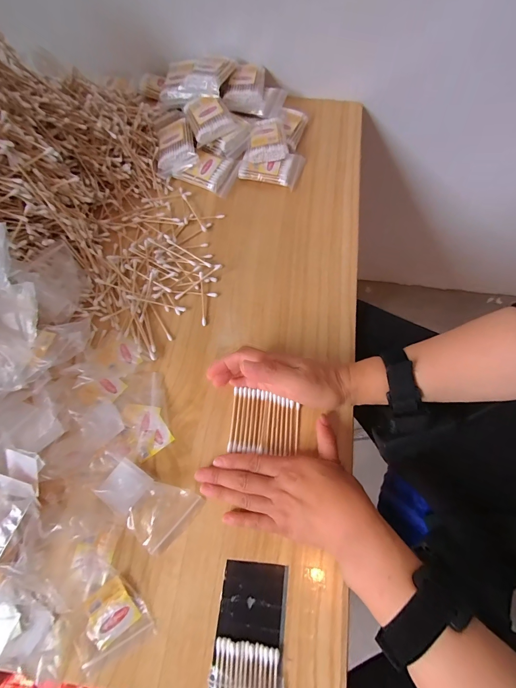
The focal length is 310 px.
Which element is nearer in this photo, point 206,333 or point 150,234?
point 206,333

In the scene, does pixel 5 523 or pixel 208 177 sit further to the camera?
pixel 208 177

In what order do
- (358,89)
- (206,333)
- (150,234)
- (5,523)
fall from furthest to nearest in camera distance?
(358,89)
(150,234)
(206,333)
(5,523)

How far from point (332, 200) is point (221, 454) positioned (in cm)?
38.0

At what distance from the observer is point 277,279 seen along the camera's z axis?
1.345 feet

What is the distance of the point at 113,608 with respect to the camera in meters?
0.285

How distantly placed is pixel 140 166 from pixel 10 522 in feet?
1.490

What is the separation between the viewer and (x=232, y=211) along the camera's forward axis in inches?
17.56

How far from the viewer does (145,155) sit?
461mm

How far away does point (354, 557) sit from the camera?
0.776 feet

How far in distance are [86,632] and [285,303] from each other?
0.387m

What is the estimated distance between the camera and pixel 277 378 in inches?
10.76

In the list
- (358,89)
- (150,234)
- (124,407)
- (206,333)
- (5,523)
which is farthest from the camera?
(358,89)

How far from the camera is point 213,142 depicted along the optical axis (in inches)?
18.13

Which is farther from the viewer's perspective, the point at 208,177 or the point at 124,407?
the point at 208,177

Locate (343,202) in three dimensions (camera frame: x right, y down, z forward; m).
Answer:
(0.123, -0.205, 0.447)

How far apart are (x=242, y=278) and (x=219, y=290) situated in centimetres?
3.6

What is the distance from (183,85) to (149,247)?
268mm

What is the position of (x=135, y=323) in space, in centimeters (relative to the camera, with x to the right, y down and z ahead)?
(-15.0, -2.5, 37.8)

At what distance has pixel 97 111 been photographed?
1.390 feet

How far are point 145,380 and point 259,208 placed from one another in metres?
0.291

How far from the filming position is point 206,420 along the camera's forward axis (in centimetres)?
34.4

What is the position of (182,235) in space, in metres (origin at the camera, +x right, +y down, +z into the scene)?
(-0.104, -0.150, 0.428)
